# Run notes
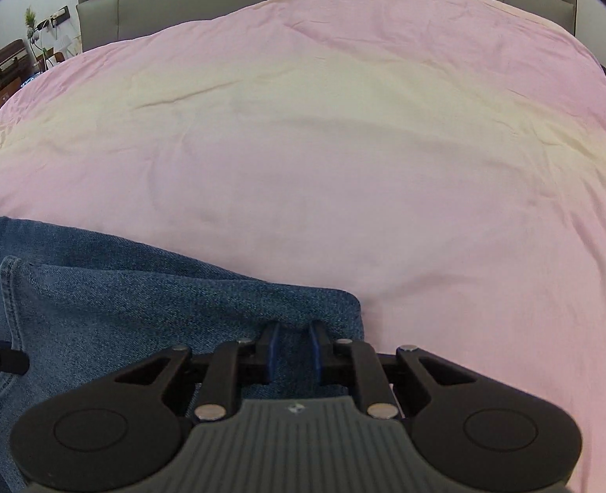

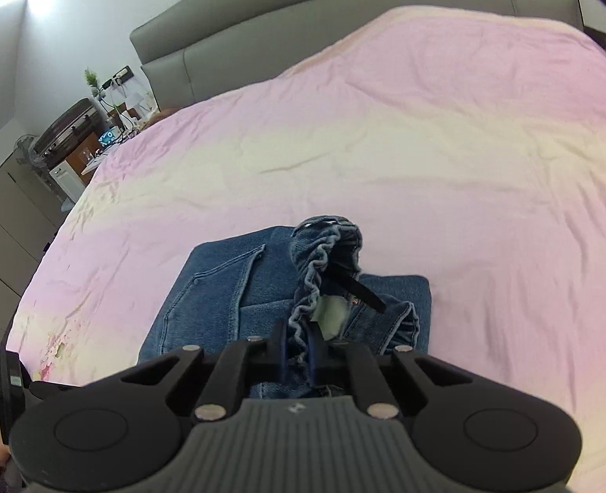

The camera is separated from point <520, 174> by 12.6in.
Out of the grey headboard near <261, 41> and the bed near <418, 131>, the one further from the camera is the grey headboard.
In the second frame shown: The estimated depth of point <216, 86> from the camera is 39.5in.
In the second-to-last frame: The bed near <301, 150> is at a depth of 8.1in.
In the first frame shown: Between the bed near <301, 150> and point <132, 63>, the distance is 17.7in.
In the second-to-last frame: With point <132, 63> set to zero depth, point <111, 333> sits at -10.6in.
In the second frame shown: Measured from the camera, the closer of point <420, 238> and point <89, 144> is point <420, 238>.
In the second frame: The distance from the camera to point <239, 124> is 26.0in.
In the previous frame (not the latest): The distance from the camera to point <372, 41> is 13.2in.
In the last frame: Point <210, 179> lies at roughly 22.1in from the camera.
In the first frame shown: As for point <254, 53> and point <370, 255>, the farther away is point <254, 53>.
